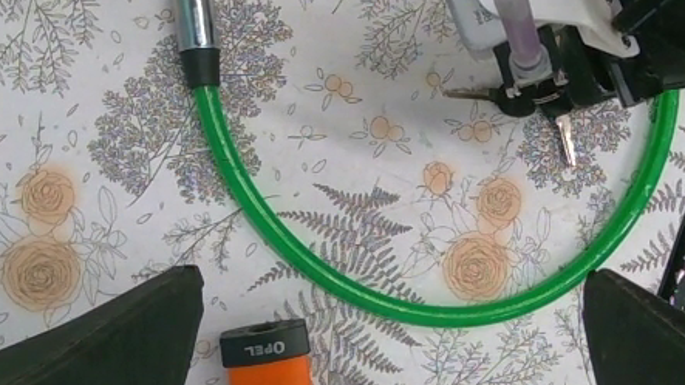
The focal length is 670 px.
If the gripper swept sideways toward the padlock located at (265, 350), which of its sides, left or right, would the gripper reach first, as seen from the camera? right
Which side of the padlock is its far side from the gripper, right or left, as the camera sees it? left
